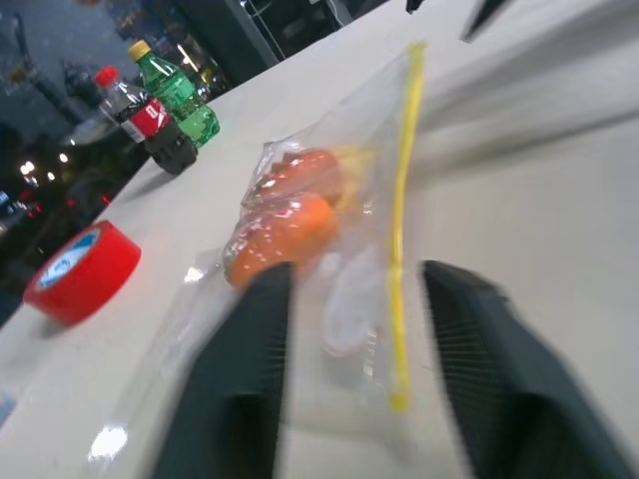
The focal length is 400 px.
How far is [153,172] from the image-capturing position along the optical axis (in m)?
0.65

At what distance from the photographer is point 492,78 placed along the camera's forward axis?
10.45 inches

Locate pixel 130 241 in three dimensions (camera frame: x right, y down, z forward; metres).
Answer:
(-0.206, -0.003, 0.423)

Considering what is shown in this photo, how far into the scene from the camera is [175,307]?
0.955 feet

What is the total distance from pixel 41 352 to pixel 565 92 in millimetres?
483

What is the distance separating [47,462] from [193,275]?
0.15 meters

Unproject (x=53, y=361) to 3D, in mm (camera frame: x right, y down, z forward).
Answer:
(-243, 107, 353)

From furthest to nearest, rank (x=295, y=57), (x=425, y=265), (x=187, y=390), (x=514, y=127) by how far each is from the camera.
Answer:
(x=295, y=57) > (x=514, y=127) > (x=425, y=265) > (x=187, y=390)

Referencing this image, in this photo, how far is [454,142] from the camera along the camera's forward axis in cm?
23.9

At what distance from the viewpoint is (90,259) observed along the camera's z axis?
37.7 centimetres

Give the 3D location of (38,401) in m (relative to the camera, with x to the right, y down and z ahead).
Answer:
(-0.228, 0.127, 0.313)

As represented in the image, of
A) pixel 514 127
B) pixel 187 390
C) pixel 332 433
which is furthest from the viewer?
pixel 514 127

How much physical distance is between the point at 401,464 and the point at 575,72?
0.23 m

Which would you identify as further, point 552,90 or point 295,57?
point 295,57

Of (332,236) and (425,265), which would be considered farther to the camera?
(332,236)

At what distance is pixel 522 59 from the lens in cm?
26.1

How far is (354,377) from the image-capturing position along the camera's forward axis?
161mm

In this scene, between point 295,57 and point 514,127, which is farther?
point 295,57

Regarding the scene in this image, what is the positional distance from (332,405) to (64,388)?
25.8 centimetres

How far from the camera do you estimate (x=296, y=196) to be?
23.6 cm

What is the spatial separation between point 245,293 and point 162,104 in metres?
0.53

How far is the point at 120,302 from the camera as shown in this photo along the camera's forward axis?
361 millimetres

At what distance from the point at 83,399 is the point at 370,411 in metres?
0.23
